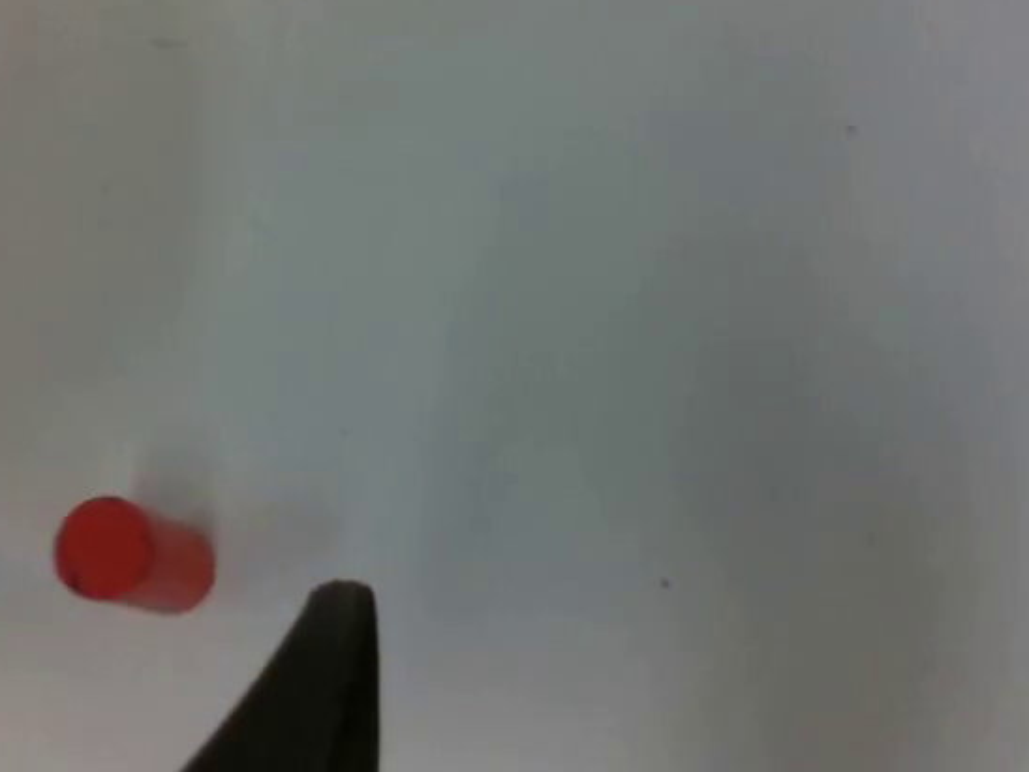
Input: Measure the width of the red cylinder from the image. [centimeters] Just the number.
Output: 2.7
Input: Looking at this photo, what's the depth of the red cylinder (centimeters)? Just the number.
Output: 32.2
